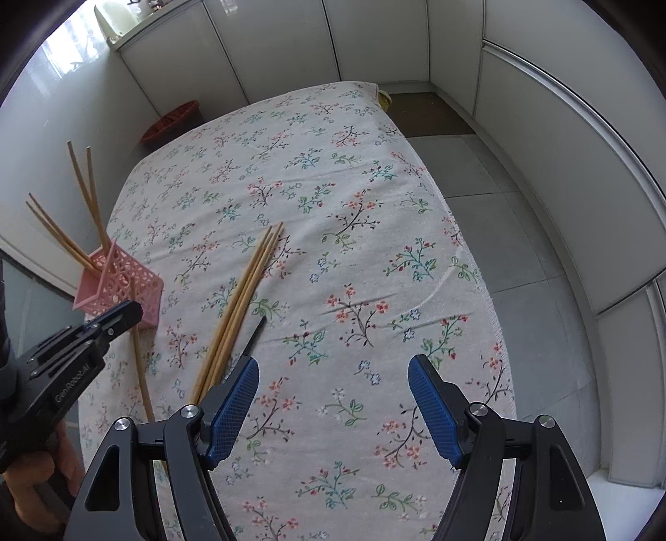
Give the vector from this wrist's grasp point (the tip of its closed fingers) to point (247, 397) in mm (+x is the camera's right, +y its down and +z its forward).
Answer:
(-38, 8, -31)

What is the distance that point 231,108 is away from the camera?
0.825 meters

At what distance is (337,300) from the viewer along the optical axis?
0.757 feet

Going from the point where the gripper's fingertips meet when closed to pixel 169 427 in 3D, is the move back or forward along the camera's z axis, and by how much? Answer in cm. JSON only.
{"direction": "back", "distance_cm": 6.7}

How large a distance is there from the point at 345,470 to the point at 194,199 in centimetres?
40.4

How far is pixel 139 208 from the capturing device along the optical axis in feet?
1.222

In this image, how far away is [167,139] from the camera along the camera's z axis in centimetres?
62.7

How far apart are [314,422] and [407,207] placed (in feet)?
0.747

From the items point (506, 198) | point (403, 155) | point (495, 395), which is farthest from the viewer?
point (506, 198)

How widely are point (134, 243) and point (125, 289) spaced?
0.577 feet

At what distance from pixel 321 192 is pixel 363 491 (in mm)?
310

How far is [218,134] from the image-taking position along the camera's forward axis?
40.6 centimetres

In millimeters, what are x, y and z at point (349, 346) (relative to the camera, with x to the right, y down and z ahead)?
(13, 45, 212)

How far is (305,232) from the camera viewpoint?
0.267 meters

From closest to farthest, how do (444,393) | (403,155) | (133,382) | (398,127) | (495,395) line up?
(444,393) → (495,395) → (133,382) → (403,155) → (398,127)

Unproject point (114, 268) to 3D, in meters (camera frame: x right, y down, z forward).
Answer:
(-0.240, -0.027, 0.203)

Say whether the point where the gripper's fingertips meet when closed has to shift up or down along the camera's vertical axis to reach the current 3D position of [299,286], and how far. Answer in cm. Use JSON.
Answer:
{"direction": "up", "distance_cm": 4.2}

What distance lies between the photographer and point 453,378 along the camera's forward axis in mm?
184

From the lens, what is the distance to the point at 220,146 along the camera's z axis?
0.385m

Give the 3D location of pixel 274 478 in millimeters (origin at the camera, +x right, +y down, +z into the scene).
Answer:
(-52, 161, 176)

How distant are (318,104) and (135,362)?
507mm

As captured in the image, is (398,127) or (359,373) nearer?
(359,373)

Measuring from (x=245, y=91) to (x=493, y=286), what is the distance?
112.5cm

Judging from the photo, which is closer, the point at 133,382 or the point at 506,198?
the point at 133,382

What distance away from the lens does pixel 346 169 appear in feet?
0.979

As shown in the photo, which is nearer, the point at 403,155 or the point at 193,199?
the point at 403,155

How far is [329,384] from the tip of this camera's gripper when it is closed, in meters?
0.084
